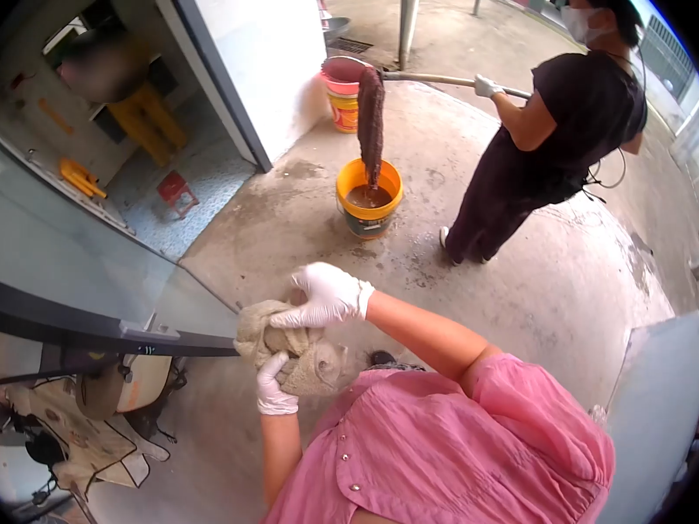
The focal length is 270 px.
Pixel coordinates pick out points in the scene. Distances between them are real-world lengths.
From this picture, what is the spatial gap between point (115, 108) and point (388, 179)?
6.164 feet

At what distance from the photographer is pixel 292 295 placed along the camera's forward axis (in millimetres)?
406

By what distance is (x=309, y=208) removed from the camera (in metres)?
1.568

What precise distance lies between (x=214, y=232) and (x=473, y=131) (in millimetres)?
2115

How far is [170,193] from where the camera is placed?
4.752 ft

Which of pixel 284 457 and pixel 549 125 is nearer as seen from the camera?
pixel 284 457

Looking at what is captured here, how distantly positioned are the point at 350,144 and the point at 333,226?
68.8 cm

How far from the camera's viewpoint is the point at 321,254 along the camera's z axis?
1459 millimetres

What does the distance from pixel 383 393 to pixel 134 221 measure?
2.186 m

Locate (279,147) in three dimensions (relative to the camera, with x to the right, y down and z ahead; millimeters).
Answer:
(-459, -767, 1646)

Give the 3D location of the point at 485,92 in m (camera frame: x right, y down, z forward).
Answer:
(0.437, -0.532, 0.643)

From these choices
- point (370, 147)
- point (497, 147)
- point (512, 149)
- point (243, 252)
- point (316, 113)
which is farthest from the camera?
point (316, 113)

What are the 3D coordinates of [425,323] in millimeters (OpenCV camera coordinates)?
(96, 76, 323)

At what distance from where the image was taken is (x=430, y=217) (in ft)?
5.113

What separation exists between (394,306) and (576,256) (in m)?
1.912

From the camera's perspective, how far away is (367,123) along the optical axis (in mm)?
805

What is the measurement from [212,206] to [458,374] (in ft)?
5.710

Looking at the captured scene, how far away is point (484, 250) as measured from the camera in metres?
1.348

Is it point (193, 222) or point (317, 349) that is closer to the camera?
point (317, 349)

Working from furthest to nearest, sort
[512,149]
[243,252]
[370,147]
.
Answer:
[243,252] → [370,147] → [512,149]

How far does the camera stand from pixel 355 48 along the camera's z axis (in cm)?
228.3

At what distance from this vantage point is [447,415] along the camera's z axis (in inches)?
8.89

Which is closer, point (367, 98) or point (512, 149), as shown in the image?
point (512, 149)
